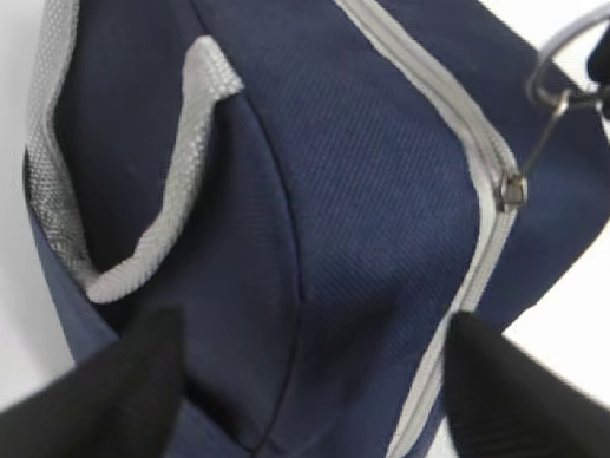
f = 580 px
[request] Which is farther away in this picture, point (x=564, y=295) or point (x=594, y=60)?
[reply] Point (x=564, y=295)
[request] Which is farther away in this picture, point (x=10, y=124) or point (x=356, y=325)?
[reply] Point (x=10, y=124)
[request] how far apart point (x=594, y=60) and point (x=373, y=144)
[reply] 2.3 inches
